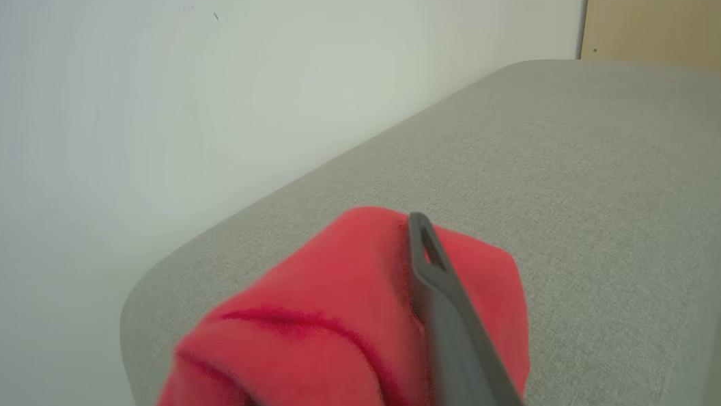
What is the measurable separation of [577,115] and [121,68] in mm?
653

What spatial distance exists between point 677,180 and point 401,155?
13.58 inches

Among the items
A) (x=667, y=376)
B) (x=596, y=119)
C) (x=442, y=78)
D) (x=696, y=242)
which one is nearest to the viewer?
(x=667, y=376)

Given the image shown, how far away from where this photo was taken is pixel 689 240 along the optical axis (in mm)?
305

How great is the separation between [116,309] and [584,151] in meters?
0.72

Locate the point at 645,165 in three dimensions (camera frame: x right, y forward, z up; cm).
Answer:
(35.2, 40.1, 4.6)

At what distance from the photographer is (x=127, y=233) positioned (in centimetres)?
48.5

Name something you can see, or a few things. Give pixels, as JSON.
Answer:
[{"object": "red cloth", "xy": [343, 309]}]

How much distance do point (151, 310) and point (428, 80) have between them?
0.70 m

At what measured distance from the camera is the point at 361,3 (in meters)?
0.59

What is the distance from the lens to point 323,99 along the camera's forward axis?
2.028 ft

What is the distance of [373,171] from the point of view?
0.50 m

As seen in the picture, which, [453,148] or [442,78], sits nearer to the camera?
[453,148]

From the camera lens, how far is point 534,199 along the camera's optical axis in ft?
1.25

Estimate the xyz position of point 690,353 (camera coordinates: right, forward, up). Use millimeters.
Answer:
(254, 241, -116)

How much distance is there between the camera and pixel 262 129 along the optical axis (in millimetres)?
563

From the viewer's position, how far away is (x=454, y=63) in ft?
2.69

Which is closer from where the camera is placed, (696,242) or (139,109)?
(696,242)
